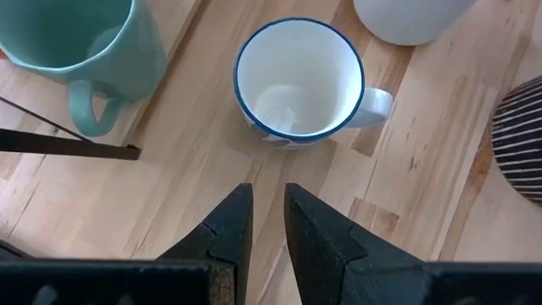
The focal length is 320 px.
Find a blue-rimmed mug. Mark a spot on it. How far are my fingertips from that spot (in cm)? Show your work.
Where the fingertips would meet: at (271, 198), depth ≈ 11.0 cm
Blue-rimmed mug: at (299, 80), depth ≈ 28.8 cm
Forward = object depth - fingertip depth = 28.8 - 11.0 = 17.8 cm
Right of the fingertips ≈ 4.2 cm
Down from the fingertips ≈ -7.7 cm
Straight-line distance = sqrt(forward^2 + right^2 + down^2) = sqrt(17.8^2 + 4.2^2 + (-7.7)^2) = 19.8 cm
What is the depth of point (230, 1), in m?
0.329
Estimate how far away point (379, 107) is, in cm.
21.0
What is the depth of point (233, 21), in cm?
32.5
